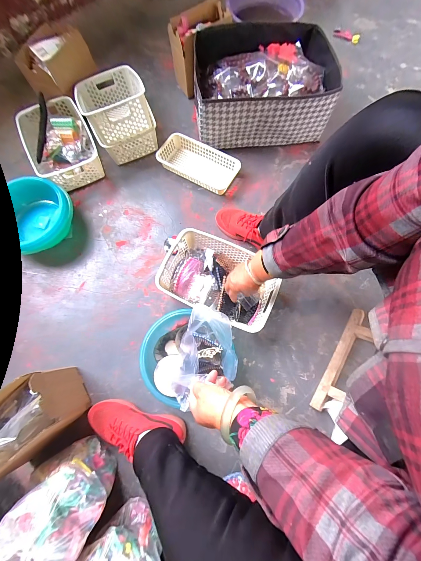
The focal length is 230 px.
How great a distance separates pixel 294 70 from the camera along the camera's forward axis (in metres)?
0.740

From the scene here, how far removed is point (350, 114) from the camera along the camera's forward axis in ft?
3.111

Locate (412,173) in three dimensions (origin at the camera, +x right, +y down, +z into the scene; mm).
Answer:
(178, -94, 206)

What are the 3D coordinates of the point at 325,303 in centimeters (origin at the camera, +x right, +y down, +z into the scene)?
(33.0, 6.6, 67.3)

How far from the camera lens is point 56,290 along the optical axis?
27.80 inches

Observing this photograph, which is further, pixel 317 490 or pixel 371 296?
pixel 371 296

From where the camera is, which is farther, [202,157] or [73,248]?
[202,157]

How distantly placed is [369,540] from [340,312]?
0.555 meters

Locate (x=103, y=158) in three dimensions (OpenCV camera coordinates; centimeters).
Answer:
(-37.1, -42.6, 81.5)

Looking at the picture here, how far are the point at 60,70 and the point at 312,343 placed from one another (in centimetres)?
118.8

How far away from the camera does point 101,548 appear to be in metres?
0.421

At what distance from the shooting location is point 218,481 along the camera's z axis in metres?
0.359

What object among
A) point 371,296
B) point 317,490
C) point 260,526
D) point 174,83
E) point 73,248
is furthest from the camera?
point 174,83

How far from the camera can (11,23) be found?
0.994 metres

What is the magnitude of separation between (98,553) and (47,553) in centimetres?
8.7

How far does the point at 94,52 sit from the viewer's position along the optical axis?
41.56 inches

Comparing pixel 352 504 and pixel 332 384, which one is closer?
pixel 352 504

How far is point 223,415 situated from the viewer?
31.0 centimetres

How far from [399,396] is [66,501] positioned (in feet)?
1.829

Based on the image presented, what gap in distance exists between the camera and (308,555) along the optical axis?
0.202 meters

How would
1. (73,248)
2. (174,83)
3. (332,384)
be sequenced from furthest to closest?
(174,83) → (73,248) → (332,384)

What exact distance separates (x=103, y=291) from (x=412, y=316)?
70.3 cm

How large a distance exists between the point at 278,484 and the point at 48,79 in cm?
117.1
